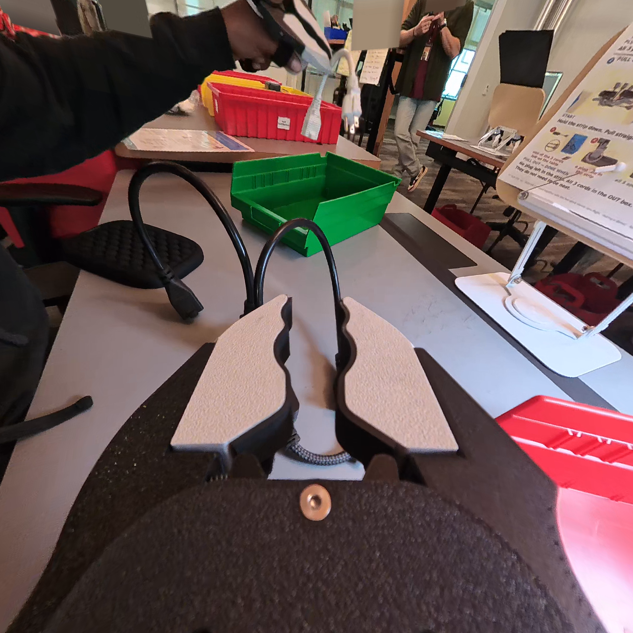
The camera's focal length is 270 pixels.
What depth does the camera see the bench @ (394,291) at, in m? 0.446
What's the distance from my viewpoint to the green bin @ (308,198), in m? 0.675
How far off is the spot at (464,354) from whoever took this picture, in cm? 36.2
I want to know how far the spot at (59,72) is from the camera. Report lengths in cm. 31.8
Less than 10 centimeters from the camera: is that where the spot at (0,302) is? no
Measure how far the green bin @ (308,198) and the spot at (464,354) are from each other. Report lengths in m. 0.520
